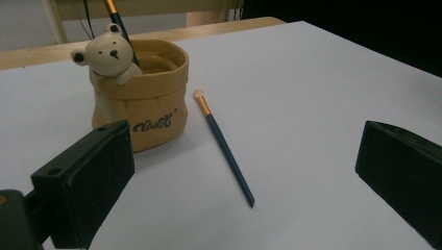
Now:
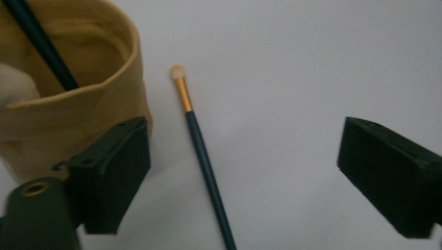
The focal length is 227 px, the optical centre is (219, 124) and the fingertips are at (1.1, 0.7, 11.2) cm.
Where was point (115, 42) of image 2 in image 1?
[169, 64]
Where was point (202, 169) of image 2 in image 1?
[221, 148]
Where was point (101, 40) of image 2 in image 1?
[160, 64]
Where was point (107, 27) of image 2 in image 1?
[166, 55]
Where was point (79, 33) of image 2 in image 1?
[148, 60]
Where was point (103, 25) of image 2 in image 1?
[163, 55]
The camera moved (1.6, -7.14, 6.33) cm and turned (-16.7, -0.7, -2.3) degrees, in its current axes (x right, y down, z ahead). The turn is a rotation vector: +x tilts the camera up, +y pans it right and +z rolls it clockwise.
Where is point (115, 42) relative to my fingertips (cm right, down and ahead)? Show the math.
In image 1: (169, 64)
Lens distortion: small
With the camera's turn undone = (169, 64) rotated by (16.7, 0.7, 2.3) degrees = (170, -17)
Disparity in y = -17 - 42 = -59 px
Pixels from centre = -17 - 124 = -141 px
Depth = (focal length * move down - pixels from centre * move ahead) / disparity = (227 * (-7.14) - (-141) * 6.33) / (-59) = (-1620.78 - (-892.53)) / (-59) = -728.25 / (-59) = 12.3 cm
Right of the camera = (x - centre x) * depth / focal length = (115 - 219) * 12.3 / 227 = -5.6 cm
Down from the camera = (y - centre y) * depth / focal length = (42 - 124) * 12.3 / 227 = -4.4 cm
From the fingertips = (right, down, depth) - fingertips = (-5.6, -4.4, 12.3) - (1.1, 0.7, 11.2) = (-6.7, -5.1, 1.1) cm
Would the fingertips close on that exact spot? no
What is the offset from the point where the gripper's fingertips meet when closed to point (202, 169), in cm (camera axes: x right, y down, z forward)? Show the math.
In image 1: (221, 148)
Lens distortion: small
With the camera's turn undone = (221, 148) rotated by (16.7, 0.7, 2.3) degrees = (224, 81)
Disparity in y = 81 - 169 = -88 px
Pixels from centre = 81 - 124 = -43 px
Depth = (focal length * move down - pixels from centre * move ahead) / disparity = (227 * (-7.14) - (-43) * 6.33) / (-88) = (-1620.78 - (-272.19)) / (-88) = -1348.59 / (-88) = 15.3 cm
Right of the camera = (x - centre x) * depth / focal length = (202 - 219) * 15.3 / 227 = -1.1 cm
Down from the camera = (y - centre y) * depth / focal length = (169 - 124) * 15.3 / 227 = 3.0 cm
From the fingertips = (right, down, depth) - fingertips = (-1.1, 3.0, 15.3) - (1.1, 0.7, 11.2) = (-2.2, 2.3, 4.1) cm
Would the fingertips close on that exact spot? no
